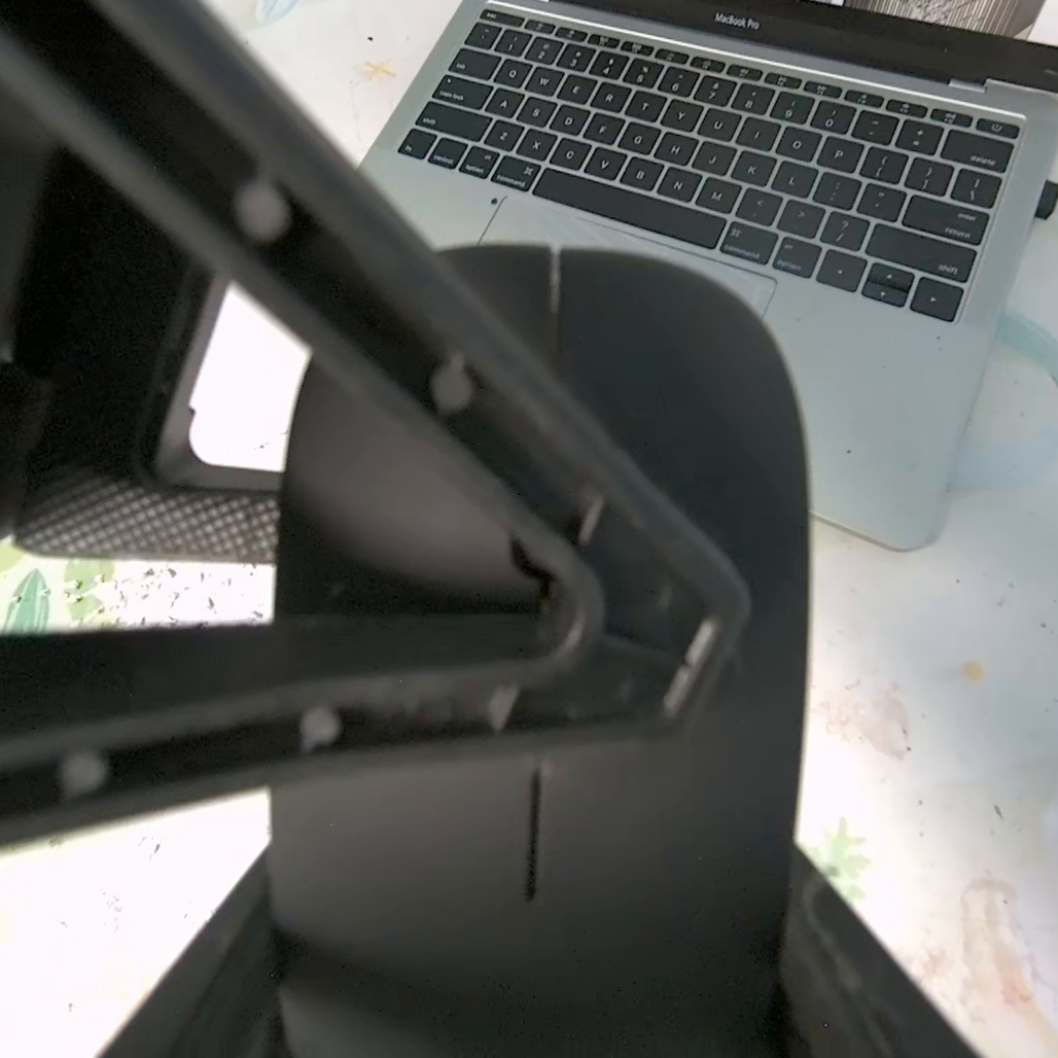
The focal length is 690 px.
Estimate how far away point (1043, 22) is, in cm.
30.2
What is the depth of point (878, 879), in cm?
22.8
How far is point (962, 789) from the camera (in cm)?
23.3
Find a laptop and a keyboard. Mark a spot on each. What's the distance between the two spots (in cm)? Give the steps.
Laptop: at (780, 112), depth ≈ 34.2 cm
Keyboard: at (808, 176), depth ≈ 32.4 cm
Gap across the image ≈ 3.7 cm
Depth gap = 34.2 − 32.4 = 1.8 cm
Total distance = √(gap across the image² + depth gap²) = √(3.7² + 1.8²) = 4.1 cm
